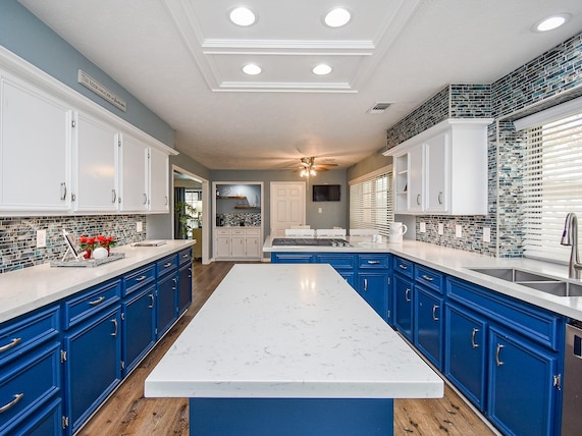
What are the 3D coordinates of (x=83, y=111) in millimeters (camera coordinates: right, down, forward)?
(-1526, -780, 2084)

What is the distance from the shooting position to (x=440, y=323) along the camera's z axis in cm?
239

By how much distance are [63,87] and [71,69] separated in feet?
1.28

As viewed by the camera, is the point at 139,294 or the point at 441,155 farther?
the point at 441,155

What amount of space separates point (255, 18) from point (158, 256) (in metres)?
2.07

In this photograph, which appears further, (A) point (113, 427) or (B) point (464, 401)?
(B) point (464, 401)

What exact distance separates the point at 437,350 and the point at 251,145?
403 centimetres

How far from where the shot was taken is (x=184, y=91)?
9.19 feet

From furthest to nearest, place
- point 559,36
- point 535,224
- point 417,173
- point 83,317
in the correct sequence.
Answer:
1. point 417,173
2. point 535,224
3. point 559,36
4. point 83,317

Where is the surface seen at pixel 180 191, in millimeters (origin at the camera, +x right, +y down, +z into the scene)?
(-3768, -918, 9850)

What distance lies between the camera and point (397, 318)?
3.30 metres

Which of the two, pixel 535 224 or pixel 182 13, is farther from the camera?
pixel 535 224

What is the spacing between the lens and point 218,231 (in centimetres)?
805

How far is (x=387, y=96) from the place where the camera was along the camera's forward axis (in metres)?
3.05

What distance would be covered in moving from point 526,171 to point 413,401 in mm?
2061

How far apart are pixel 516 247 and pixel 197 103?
3316 millimetres

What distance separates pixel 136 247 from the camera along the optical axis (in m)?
3.18

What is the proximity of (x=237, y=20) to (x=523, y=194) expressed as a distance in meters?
2.61

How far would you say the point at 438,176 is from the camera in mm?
2959

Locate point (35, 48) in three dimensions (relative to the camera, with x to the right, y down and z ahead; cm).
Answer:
(-160, -106, 176)

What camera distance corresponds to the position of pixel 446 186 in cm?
283

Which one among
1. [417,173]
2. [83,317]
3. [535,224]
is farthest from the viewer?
[417,173]

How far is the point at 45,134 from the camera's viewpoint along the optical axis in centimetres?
175
